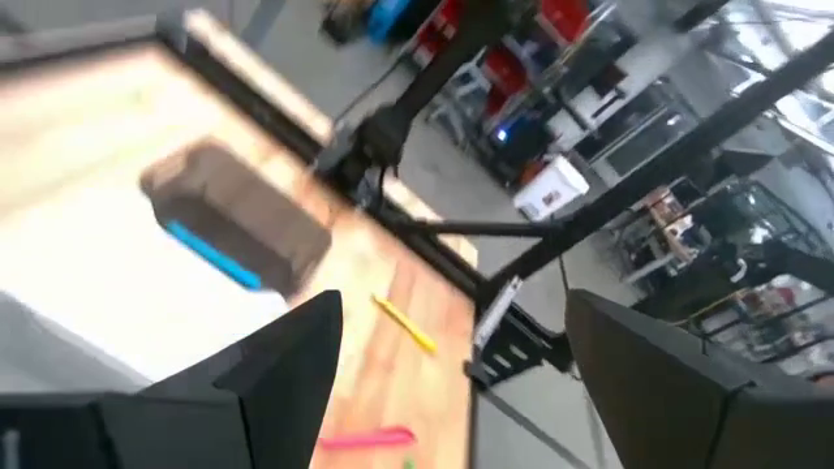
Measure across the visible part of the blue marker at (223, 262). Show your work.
True size: about 13.0 cm
Endpoints: (166, 224), (260, 287)
Size in the image = sqrt((260 - 166)^2 + (287 - 224)^2) = 113 px
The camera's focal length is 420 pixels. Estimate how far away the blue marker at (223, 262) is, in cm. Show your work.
Distance = focal length * true size / size in the image = 420 * 13.0 / 113 = 48.3 cm
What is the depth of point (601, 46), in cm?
434.7
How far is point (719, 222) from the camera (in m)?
4.62
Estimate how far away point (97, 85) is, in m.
0.54
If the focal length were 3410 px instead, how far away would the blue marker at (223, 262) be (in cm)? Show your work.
Distance = focal length * true size / size in the image = 3410 * 13.0 / 113 = 392.3 cm
